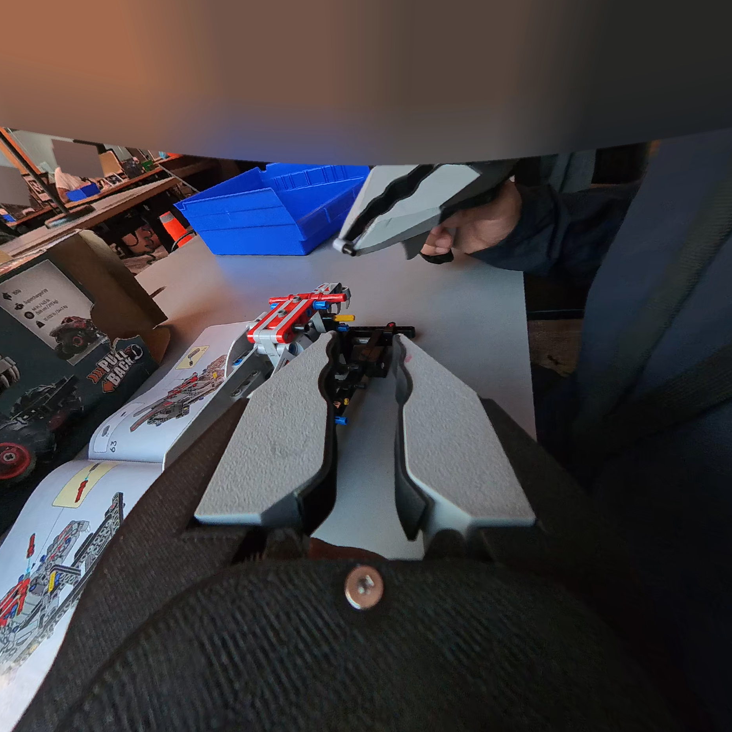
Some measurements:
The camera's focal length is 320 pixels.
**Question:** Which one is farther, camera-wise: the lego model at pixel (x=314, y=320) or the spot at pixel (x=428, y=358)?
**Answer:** the lego model at pixel (x=314, y=320)

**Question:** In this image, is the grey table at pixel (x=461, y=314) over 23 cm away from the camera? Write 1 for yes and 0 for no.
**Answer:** 1

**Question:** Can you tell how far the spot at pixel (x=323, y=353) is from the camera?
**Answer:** 11.5 cm

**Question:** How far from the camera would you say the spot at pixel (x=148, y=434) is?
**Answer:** 26.0 cm

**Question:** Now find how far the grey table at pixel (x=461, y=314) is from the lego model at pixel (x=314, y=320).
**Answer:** 15.3 cm

